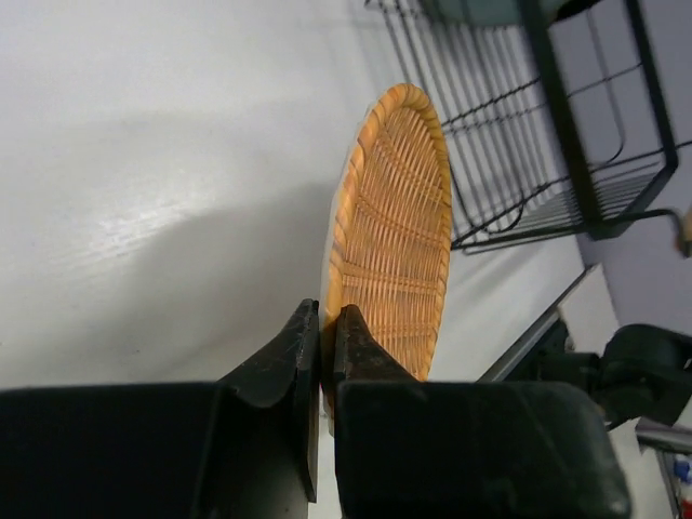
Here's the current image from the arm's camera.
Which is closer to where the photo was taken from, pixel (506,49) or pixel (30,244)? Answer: Pixel (30,244).
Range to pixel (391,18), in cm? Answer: 39.5 centimeters.
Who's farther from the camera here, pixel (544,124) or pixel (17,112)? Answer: Pixel (544,124).
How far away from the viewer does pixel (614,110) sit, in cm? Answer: 60.9 centimeters.
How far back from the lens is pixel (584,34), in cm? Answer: 60.5 centimeters.
